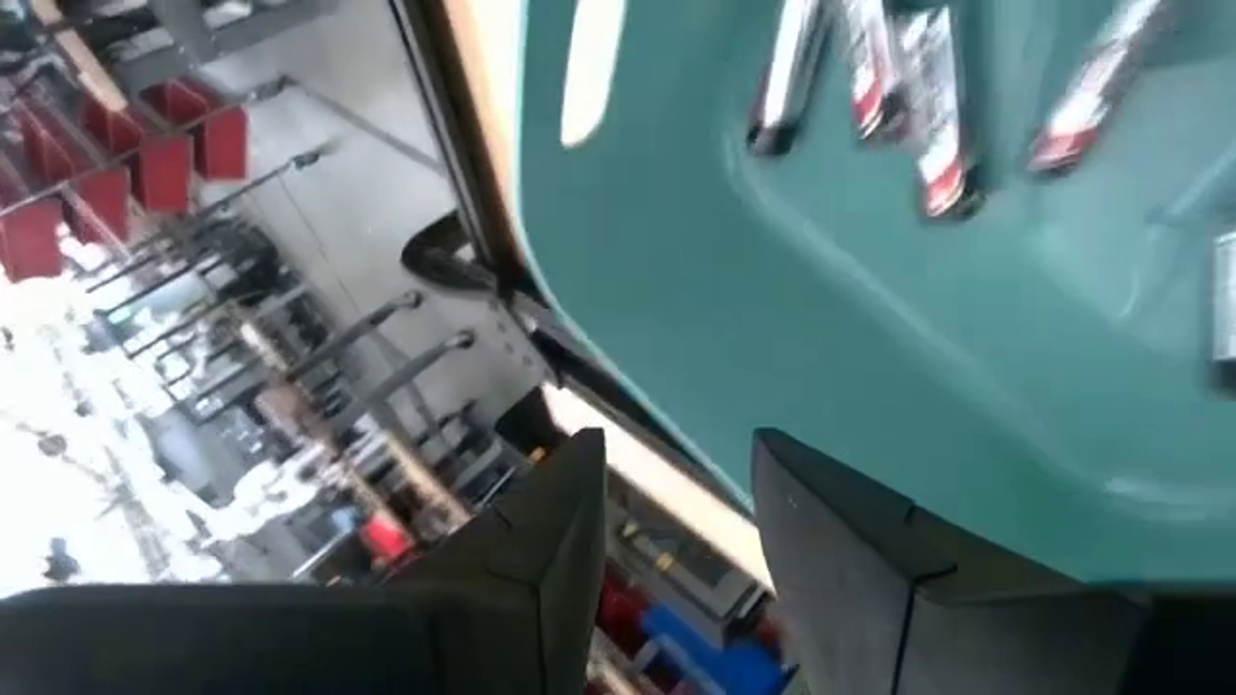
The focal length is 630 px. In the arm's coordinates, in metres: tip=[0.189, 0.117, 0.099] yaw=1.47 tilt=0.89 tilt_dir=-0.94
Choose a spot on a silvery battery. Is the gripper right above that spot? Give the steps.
Silvery battery: pixel (1067, 138)
Going straight down, the gripper lands at: (940, 193)
Error right in the image ≈ 0.018 m
Error up in the image ≈ 0.020 m
Image right, in the arm's axes = (cos(yaw), sin(yaw)) = (cos(1.47), sin(1.47)) = (0.101, 0.995)
Image up, in the arm's axes = (-sin(yaw), cos(yaw)) = (-0.995, 0.101)
Move = error right · image right + error up · image up = 0.018 · (0.101, 0.995) + 0.020 · (-0.995, 0.101) = (-0.018, 0.020) m
Target = tip + move = (0.189, 0.117) + (-0.018, 0.020) = (0.171, 0.137) m
Length of the move = √((-0.018)² + 0.020²) = 0.027 m
Lined up (within 0.02 m)? 0.027 ≥ 0.02, so no
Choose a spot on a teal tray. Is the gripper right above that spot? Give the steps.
Teal tray: pixel (972, 354)
Going straight down, the gripper lands at: (940, 193)
Error right in the image ≈ 0.027 m
Error up in the image ≈ -0.050 m
Image right, in the arm's axes = (cos(yaw), sin(yaw)) = (cos(1.47), sin(1.47)) = (0.101, 0.995)
Image up, in the arm's axes = (-sin(yaw), cos(yaw)) = (-0.995, 0.101)
Move = error right · image right + error up · image up = 0.027 · (0.101, 0.995) + (-0.050) · (-0.995, 0.101) = (0.052, 0.022) m
Target = tip + move = (0.189, 0.117) + (0.052, 0.022) = (0.241, 0.139) m
Length of the move = √(0.052² + 0.022²) = 0.056 m
Lined up (within 0.02 m)? 0.056 ≥ 0.02, so no
